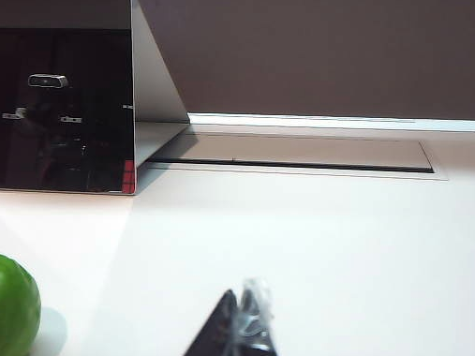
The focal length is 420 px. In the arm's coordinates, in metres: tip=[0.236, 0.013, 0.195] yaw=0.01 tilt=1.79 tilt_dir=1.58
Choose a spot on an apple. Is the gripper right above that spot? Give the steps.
Apple: at (4, 306)
Where the gripper would land: below the image
Gap right in the image ≈ -0.157 m
Gap up in the image ≈ 0.121 m
Image right, in the arm's axes = (cos(yaw), sin(yaw)) = (cos(0.01), sin(0.01)) = (1.000, 0.010)
Image up, in the arm's axes = (-sin(yaw), cos(yaw)) = (-0.010, 1.000)
Move = gap right × image right + gap up × image up = -0.157 × (1.000, 0.010) + 0.121 × (-0.010, 1.000) = (-0.158, 0.119) m
New position = tip + move = (0.236, 0.013) + (-0.158, 0.119) = (0.078, 0.132) m
Distance to move = √((-0.158)² + 0.119²) = 0.198 m
Lined up (within 0.02 m)? 0.198 ≥ 0.02, so no
